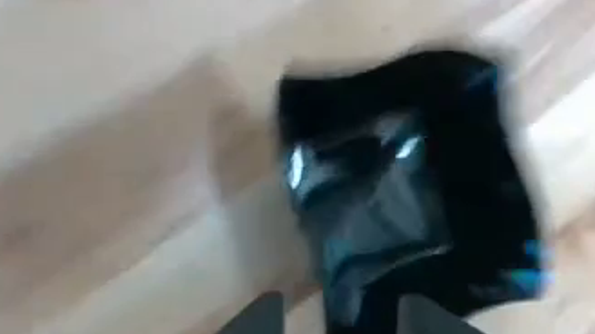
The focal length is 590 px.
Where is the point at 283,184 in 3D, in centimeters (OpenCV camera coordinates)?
(-0.4, 0.6, 18.1)

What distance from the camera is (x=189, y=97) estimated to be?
0.172 metres

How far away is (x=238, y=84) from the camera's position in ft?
0.584

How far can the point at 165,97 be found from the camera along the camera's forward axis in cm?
17.0

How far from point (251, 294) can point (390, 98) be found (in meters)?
0.071

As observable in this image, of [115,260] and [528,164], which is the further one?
[528,164]

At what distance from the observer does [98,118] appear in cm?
16.2

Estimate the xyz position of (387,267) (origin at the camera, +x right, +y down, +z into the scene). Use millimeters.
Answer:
(26, 29, 168)

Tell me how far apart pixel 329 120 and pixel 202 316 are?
67 millimetres

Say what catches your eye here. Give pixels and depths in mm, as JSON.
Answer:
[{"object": "dark plate", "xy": [412, 191], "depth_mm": 173}]

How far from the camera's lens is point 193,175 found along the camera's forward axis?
17.1cm

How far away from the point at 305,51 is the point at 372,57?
24 mm

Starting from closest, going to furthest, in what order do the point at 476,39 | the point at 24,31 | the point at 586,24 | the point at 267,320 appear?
1. the point at 267,320
2. the point at 24,31
3. the point at 476,39
4. the point at 586,24

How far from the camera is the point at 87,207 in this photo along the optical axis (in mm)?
159

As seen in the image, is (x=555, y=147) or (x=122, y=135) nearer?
(x=122, y=135)

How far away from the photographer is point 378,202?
17.0 cm

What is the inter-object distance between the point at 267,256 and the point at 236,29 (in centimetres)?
6.8

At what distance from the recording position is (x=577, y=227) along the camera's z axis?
0.741 ft
